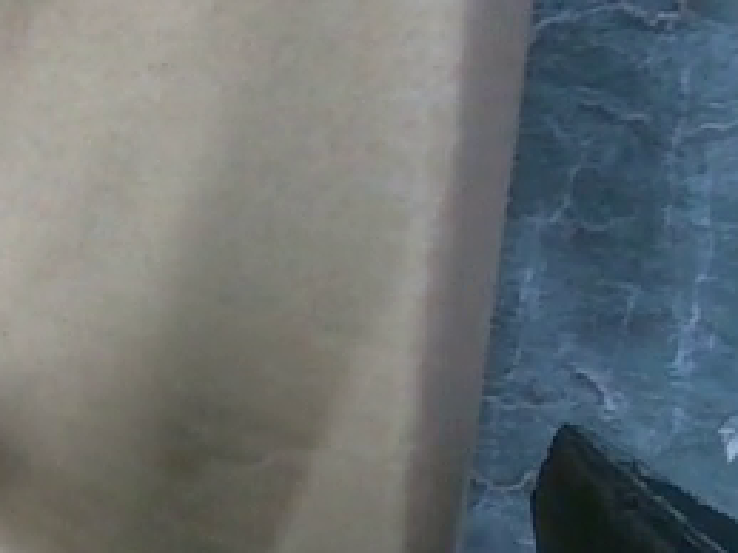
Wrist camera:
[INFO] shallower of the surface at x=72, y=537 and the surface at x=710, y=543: The surface at x=710, y=543
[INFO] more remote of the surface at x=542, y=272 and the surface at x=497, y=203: The surface at x=542, y=272
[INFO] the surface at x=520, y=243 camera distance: 16.7 centimeters
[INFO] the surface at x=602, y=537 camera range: 12.3 centimeters
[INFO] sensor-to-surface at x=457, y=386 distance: 10.9 centimeters
